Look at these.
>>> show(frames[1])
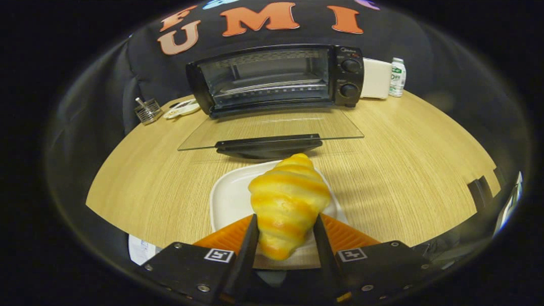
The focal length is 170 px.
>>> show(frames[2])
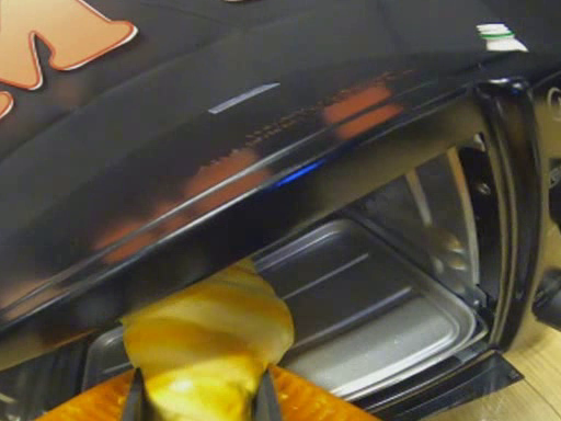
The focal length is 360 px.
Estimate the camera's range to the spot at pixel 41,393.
18.2 cm
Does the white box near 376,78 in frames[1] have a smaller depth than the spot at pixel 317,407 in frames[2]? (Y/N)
N
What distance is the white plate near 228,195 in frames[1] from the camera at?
20.5 cm
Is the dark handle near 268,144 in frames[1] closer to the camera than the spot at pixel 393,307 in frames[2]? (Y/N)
N
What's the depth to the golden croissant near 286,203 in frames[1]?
12.5 cm
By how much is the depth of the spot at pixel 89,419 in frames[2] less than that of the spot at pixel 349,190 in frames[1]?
11.2 cm
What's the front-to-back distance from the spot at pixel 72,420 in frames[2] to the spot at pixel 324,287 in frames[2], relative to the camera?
14.7 cm
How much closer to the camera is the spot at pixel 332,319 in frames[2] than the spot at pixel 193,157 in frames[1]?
9.8 cm
